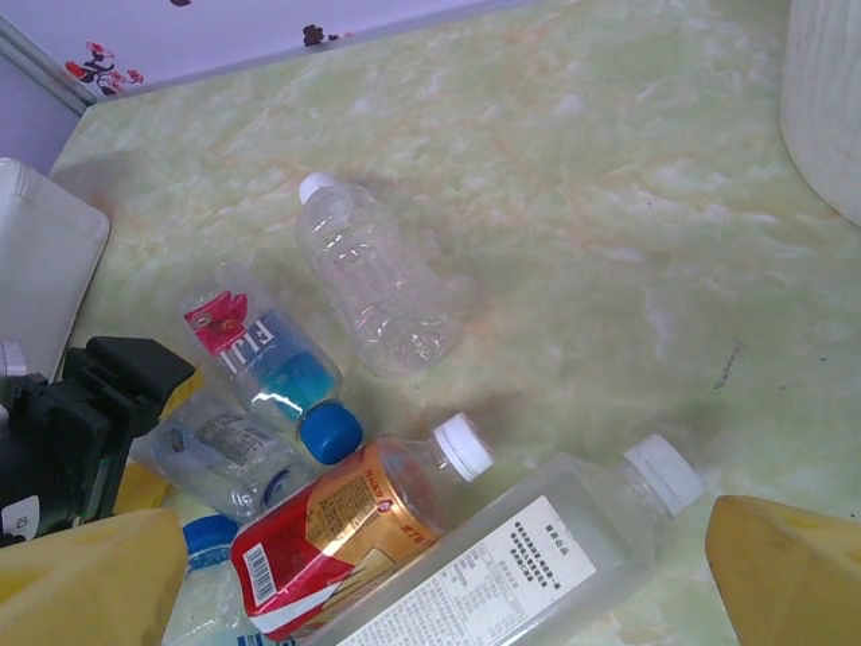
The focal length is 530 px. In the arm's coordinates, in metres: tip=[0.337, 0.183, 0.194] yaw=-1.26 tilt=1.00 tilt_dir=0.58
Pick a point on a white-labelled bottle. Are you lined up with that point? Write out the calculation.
White-labelled bottle: pixel (498, 579)
Spot straight below the gripper: (573, 572)
Error right in the picture ≈ -0.029 m
Error up in the picture ≈ -0.001 m
Picture right, in the arm's axes = (cos(yaw), sin(yaw)) = (cos(-1.26), sin(-1.26)) = (0.306, -0.952)
Picture up, in the arm's axes = (-sin(yaw), cos(yaw)) = (0.952, 0.306)
Move = error right · picture right + error up · picture up = -0.029 · (0.306, -0.952) + (-0.001) · (0.952, 0.306) = (-0.010, 0.027) m
Goal = tip + move = (0.337, 0.183) + (-0.010, 0.027) = (0.327, 0.210) m
Distance to move = √((-0.010)² + 0.027²) = 0.029 m
Lined up (within 0.02 m)? 0.029 ≥ 0.02, so no
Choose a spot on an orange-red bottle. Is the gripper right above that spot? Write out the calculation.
Orange-red bottle: pixel (337, 532)
Spot straight below the gripper: (573, 572)
Error right in the picture ≈ -0.102 m
Error up in the picture ≈ 0.020 m
Picture right, in the arm's axes = (cos(yaw), sin(yaw)) = (cos(-1.26), sin(-1.26)) = (0.306, -0.952)
Picture up, in the arm's axes = (-sin(yaw), cos(yaw)) = (0.952, 0.306)
Move = error right · picture right + error up · picture up = -0.102 · (0.306, -0.952) + 0.020 · (0.952, 0.306) = (-0.012, 0.103) m
Goal = tip + move = (0.337, 0.183) + (-0.012, 0.103) = (0.325, 0.286) m
Distance to move = √((-0.012)² + 0.103²) = 0.104 m
Lined up (within 0.02 m)? 0.104 ≥ 0.02, so no
